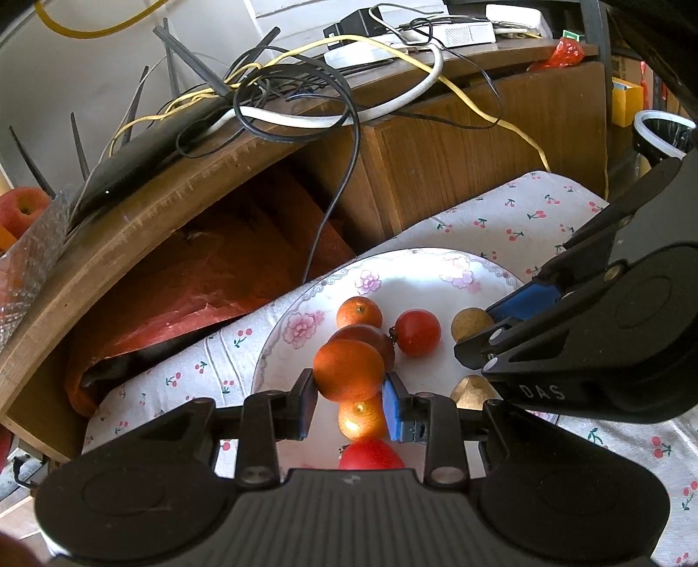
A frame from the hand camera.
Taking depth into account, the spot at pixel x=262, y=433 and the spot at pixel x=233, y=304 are 8 inches apart.
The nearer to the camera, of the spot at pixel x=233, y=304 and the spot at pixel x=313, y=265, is the spot at pixel x=233, y=304.
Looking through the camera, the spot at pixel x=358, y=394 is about 6 inches away.
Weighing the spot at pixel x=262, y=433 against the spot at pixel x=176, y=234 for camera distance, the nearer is the spot at pixel x=262, y=433.
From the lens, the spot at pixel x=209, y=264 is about 11 inches away.
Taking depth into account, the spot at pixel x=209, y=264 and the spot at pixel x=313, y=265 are 5 inches apart.
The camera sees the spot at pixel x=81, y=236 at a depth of 8 inches.
